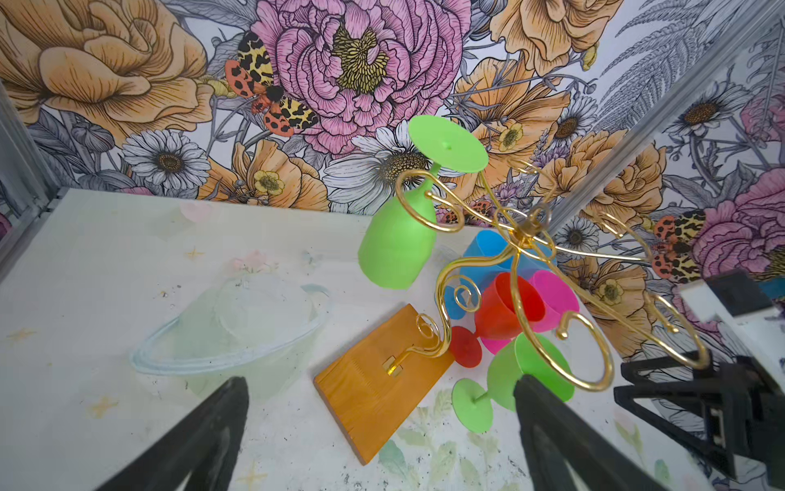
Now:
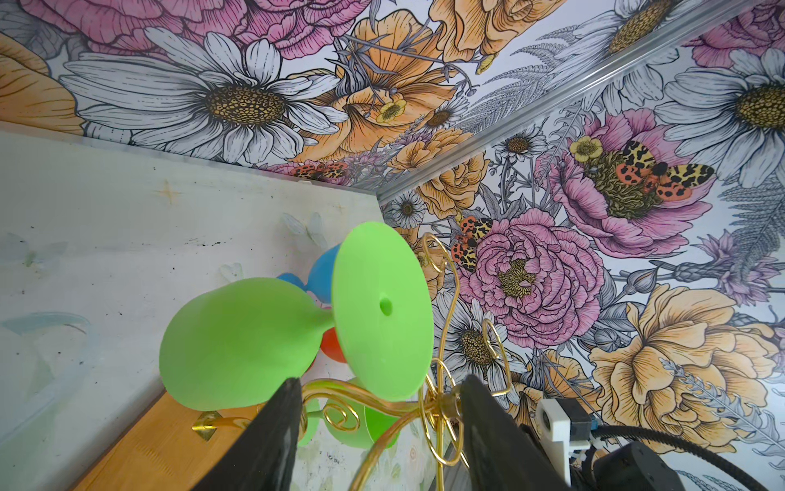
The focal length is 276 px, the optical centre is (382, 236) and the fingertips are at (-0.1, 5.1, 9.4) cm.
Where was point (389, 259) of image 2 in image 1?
[447, 130]
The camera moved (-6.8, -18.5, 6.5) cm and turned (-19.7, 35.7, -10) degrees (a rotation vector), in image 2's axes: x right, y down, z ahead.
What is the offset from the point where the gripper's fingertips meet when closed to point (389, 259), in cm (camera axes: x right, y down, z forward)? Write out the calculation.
Same point in image 1: (447, 130)
Lens distortion: small
Corrected for the turn = (447, 130) rotated by (19.7, -35.7, 10) degrees = (295, -9)
Disparity in y = -9 - 259 = -268 px
Pixels from centre = -9 - 236 = -245 px
Depth = (focal length * move down - pixels from centre * move ahead) / disparity = (276 * (-18.5) - (-245) * 6.5) / (-268) = (-5106 - (-1592.5)) / (-268) = -3513.5 / (-268) = 13.1 cm
Right of the camera = (x - centre x) * depth / focal length = (389 - 382) * 13.1 / 276 = 0.3 cm
Down from the camera = (y - centre y) * depth / focal length = (259 - 236) * 13.1 / 276 = 1.1 cm
From the fingertips = (right, down, depth) - fingertips = (0.3, 1.1, 13.1) - (-0.1, 5.1, 9.4) = (0.4, -4.0, 3.7) cm
If I closed now, would that point be between the fingertips? no
